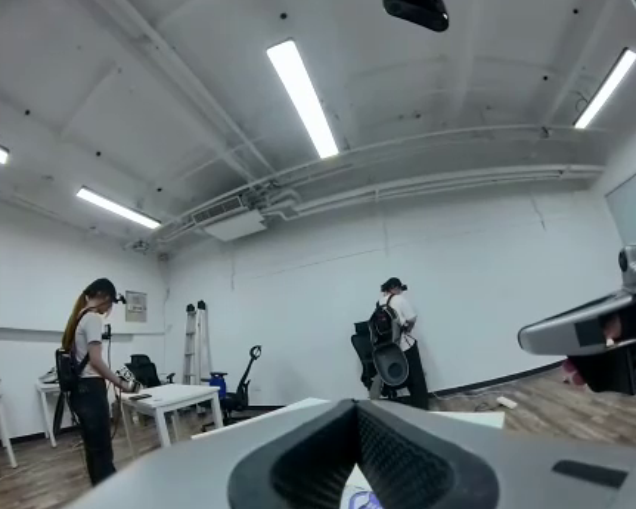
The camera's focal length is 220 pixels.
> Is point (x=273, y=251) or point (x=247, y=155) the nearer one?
Point (x=247, y=155).
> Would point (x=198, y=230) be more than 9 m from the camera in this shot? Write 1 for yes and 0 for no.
0
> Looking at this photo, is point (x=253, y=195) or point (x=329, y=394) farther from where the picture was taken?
Point (x=253, y=195).
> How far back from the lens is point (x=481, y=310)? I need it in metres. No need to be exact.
Approximately 2.4 m.
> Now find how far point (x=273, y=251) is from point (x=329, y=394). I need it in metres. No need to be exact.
Approximately 2.4 m.
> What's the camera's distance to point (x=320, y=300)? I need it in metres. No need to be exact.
Approximately 3.1 m.
